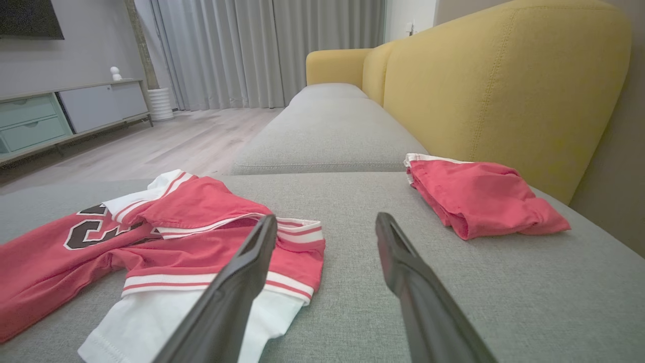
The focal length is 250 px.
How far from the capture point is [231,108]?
358.2cm

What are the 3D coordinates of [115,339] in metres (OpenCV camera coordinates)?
(-0.155, 0.102, 0.177)

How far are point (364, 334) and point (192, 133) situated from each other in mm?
2635

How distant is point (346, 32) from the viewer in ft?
10.28

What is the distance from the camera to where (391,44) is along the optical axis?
1.54 meters

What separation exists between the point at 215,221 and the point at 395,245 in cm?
22.6

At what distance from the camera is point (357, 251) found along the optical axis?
25.4cm

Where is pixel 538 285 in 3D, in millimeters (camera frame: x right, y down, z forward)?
(194, 76, 216)

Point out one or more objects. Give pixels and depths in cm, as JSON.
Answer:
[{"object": "yellow backrest", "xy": [478, 91], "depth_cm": 51.3}, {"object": "garment", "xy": [201, 206], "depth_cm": 27.9}]

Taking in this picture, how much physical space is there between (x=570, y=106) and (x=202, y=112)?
3712 mm

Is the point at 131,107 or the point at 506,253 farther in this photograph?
the point at 131,107

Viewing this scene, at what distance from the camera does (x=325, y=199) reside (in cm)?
34.9

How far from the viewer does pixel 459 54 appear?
1.897 ft

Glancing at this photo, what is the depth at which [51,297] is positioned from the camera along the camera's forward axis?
0.650 feet

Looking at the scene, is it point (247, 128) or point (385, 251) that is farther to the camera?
point (247, 128)

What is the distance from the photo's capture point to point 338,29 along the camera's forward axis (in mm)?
3121

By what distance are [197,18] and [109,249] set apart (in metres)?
3.97

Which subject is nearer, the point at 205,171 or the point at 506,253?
the point at 506,253
